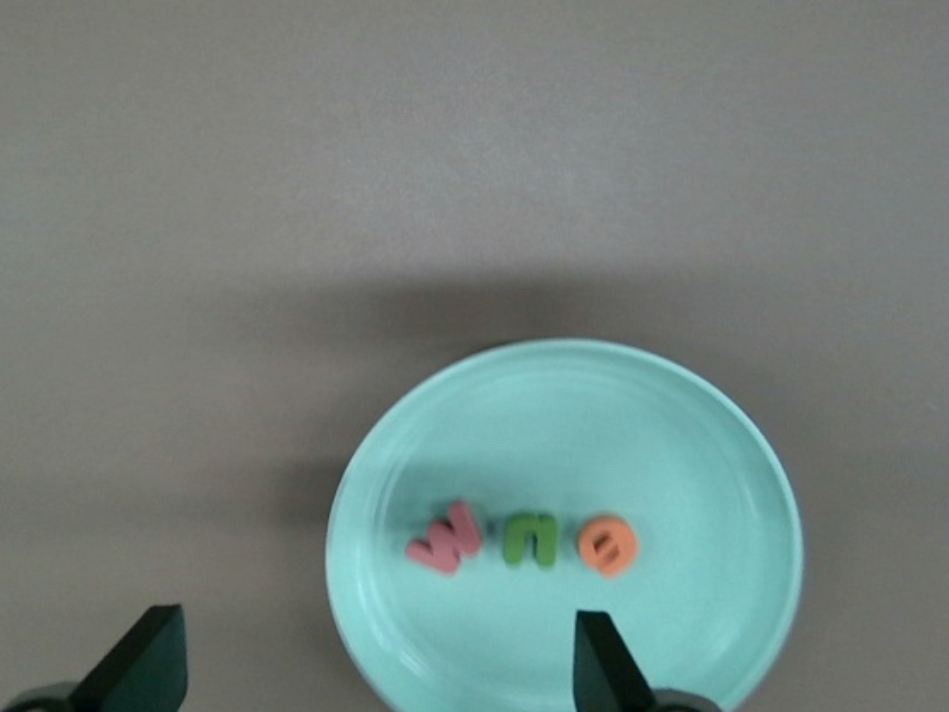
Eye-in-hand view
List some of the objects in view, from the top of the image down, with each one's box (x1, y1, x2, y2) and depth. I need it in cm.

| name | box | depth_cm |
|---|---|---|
| pink foam letter | [405, 500, 481, 574] | 29.2 |
| green foam letter | [504, 512, 558, 567] | 28.7 |
| orange foam letter | [577, 514, 638, 577] | 28.9 |

